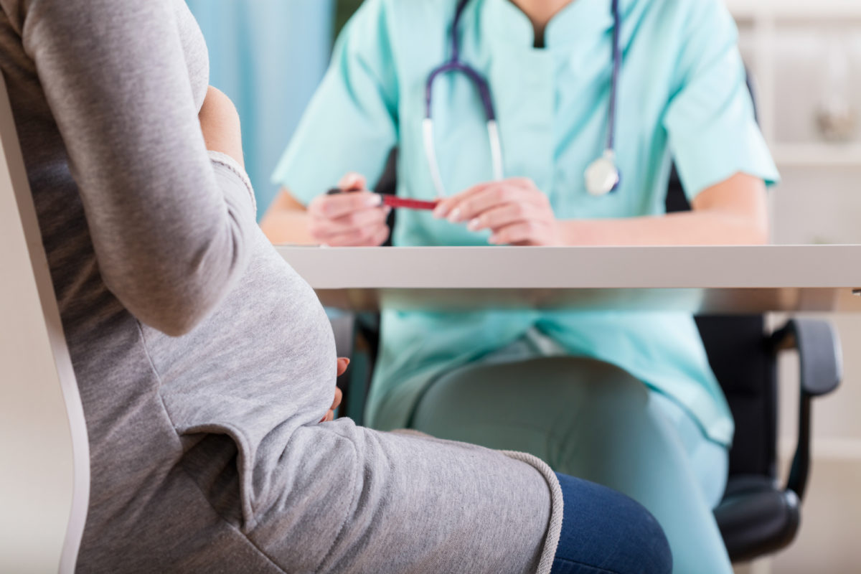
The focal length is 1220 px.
- the red pen at (397, 201)_width: 1 cm
- the office chair at (743, 385) width (real): 60 cm
- depth to the chair armrest at (812, 381): 137 cm
- the red pen at (397, 201) distance from viewpoint: 124 cm
